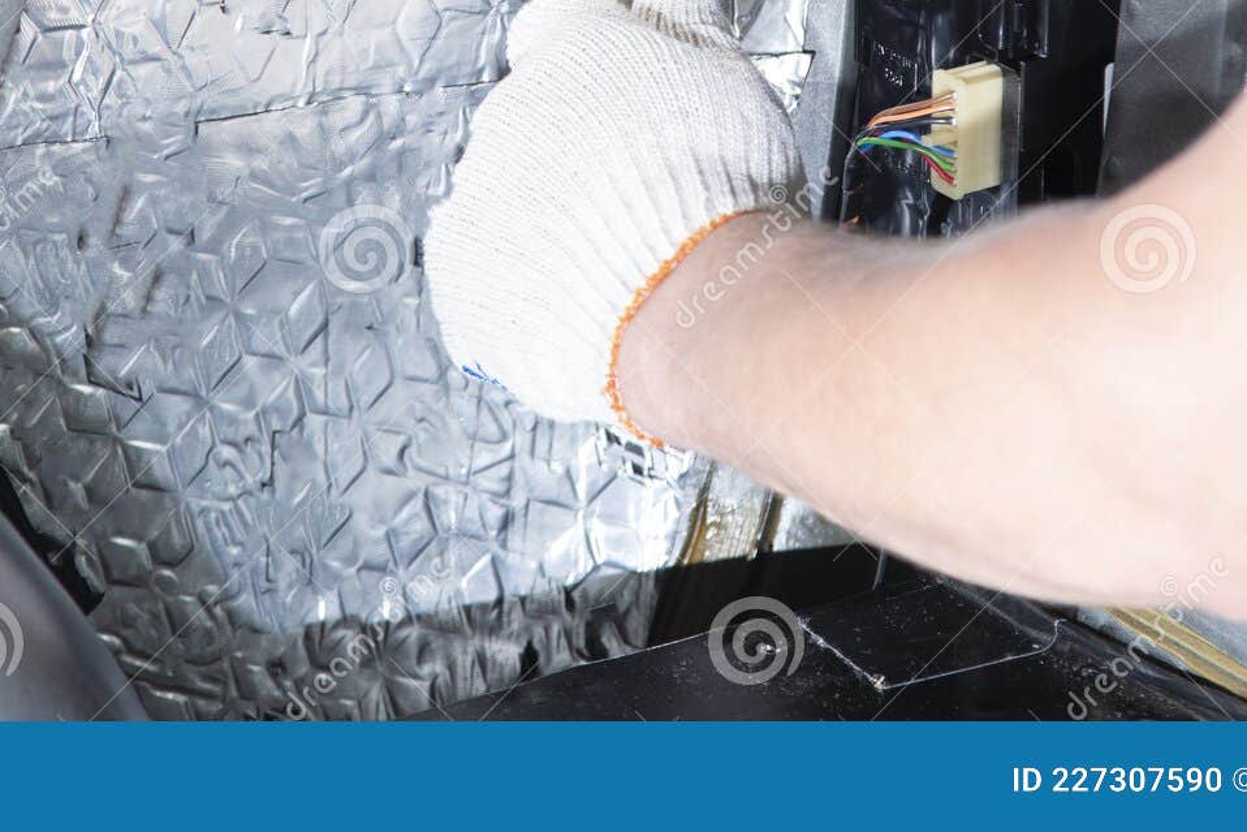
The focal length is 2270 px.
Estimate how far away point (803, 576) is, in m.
0.884
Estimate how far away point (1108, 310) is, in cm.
51.1
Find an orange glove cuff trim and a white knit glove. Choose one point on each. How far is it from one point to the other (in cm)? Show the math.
Orange glove cuff trim: at (634, 310), depth ≈ 66.4 cm
White knit glove: at (600, 181), depth ≈ 68.8 cm
Difference across the image ≈ 3.8 cm
Depth difference = 68.8 - 66.4 = 2.4 cm
Straight-line distance = sqrt(difference across the image^2 + depth difference^2) = sqrt(3.8^2 + 2.4^2) = 4.5 cm
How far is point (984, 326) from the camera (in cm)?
53.5
